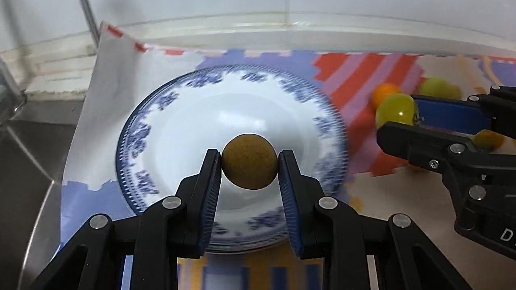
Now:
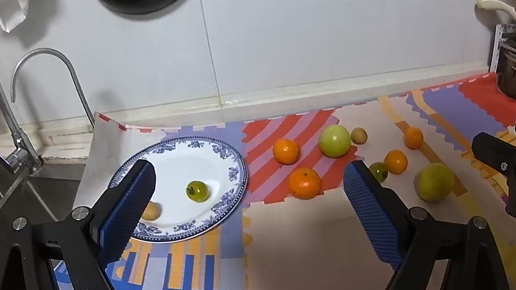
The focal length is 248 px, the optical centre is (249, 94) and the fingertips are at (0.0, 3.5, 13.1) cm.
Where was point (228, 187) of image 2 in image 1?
[322, 150]
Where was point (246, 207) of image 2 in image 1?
[351, 181]
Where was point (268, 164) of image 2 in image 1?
[361, 116]
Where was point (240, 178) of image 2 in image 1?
[339, 136]
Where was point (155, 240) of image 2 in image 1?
[220, 247]
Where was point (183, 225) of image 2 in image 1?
[264, 218]
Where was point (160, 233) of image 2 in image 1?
[227, 233]
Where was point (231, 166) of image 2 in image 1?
[317, 116]
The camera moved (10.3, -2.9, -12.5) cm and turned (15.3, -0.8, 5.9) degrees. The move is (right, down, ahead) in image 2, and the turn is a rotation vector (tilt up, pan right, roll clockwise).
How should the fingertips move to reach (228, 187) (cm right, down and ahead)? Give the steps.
Same point in image 1: (322, 150)
Lens distortion: small
Corrected for the turn = (322, 150) rotated by (-15.3, 0.8, -5.9) degrees = (343, 217)
Shift in x = 343 − 228 = 115 px
Pixels from centre = 343 − 249 = 94 px
Depth = (focal length × move right − pixels from centre × move ahead) / shift = (248 × 10.3 − 94 × (-12.5)) / 115 = (2554.4 − (-1175)) / 115 = 3729.4 / 115 = 32.4 cm
Right of the camera ≈ -2.8 cm
Down from the camera ≈ 12.8 cm
Offset = (right, down, depth) − fingertips = (-2.8, 12.8, 32.4) − (0.0, 3.5, 13.1) = (-2.8, 9.3, 19.3) cm
Between the fingers? no
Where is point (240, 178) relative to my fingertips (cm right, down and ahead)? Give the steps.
Same point in image 1: (339, 136)
Lens distortion: small
Corrected for the turn = (339, 136) rotated by (-15.3, 0.8, -5.9) degrees = (358, 199)
Shift in x = 358 − 240 = 118 px
Pixels from centre = 358 − 249 = 109 px
Depth = (focal length × move right − pixels from centre × move ahead) / shift = (248 × 10.3 − 109 × (-12.5)) / 118 = (2554.4 − (-1362.5)) / 118 = 3916.9 / 118 = 33.2 cm
Right of the camera ≈ -1.2 cm
Down from the camera ≈ 11.7 cm
Offset = (right, down, depth) − fingertips = (-1.2, 11.7, 33.2) − (0.0, 3.5, 13.1) = (-1.2, 8.2, 20.1) cm
Between the fingers? no
